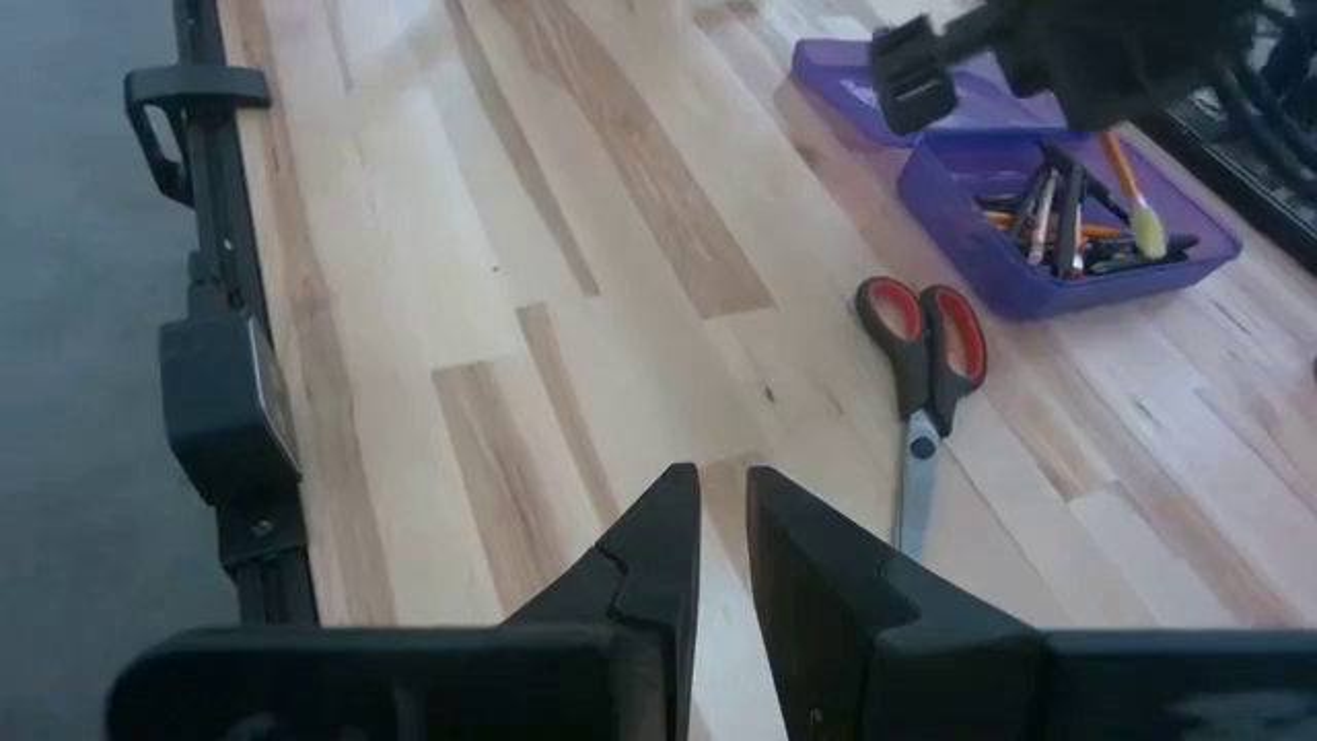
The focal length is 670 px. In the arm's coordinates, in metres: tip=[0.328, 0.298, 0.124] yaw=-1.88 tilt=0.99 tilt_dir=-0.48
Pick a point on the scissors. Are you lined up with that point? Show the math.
Scissors: at (935, 315)
Spot straight below the gripper: (587, 667)
Error right in the picture ≈ 0.177 m
Error up in the picture ≈ 0.187 m
Picture right, in the arm's axes = (cos(yaw), sin(yaw)) = (cos(-1.88), sin(-1.88)) = (-0.304, -0.953)
Picture up, in the arm's axes = (-sin(yaw), cos(yaw)) = (0.953, -0.304)
Move = error right · picture right + error up · picture up = 0.177 · (-0.304, -0.953) + 0.187 · (0.953, -0.304) = (0.124, -0.226) m
Target = tip + move = (0.328, 0.298) + (0.124, -0.226) = (0.452, 0.072) m
Distance to move = √(0.124² + (-0.226)²) = 0.258 m
Lined up (within 0.02 m)? 0.258 ≥ 0.02, so no
